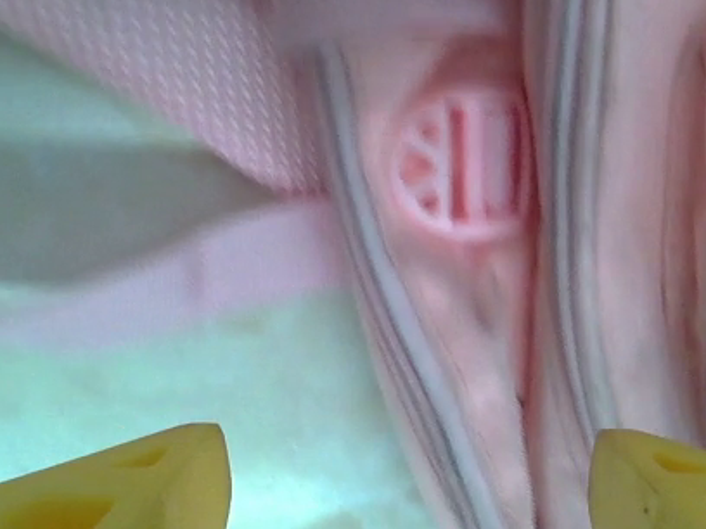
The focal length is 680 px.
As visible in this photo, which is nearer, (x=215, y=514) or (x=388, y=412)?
(x=215, y=514)

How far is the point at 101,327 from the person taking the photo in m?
0.160

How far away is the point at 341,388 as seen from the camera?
19.4 centimetres

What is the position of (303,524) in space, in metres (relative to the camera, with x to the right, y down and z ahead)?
(-0.014, 0.074, 0.201)

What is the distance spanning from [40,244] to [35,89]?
0.107ft

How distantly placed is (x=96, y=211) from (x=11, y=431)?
0.052m

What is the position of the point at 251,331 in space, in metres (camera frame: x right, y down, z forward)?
(-0.025, 0.017, 0.177)

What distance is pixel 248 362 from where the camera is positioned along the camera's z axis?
179mm

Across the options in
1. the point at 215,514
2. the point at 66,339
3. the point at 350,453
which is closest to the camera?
the point at 215,514

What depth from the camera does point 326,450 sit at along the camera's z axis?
0.198 meters

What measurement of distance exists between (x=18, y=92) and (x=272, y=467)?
0.371 feet

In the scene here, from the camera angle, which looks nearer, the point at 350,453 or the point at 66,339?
the point at 66,339

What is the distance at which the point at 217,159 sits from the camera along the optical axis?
16.1 centimetres

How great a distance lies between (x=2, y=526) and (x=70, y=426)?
0.096 metres

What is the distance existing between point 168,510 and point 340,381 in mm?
119

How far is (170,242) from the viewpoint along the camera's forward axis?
0.162 m

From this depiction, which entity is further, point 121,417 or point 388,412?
point 388,412

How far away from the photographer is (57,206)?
5.86 inches

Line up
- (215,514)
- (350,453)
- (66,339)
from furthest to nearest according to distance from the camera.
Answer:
1. (350,453)
2. (66,339)
3. (215,514)

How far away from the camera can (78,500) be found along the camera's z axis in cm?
7.6

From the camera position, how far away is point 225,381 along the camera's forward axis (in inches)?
7.00

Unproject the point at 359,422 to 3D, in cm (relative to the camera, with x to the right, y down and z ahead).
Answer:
(0.2, 4.5, 20.0)

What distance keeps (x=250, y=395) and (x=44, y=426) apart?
0.048 metres
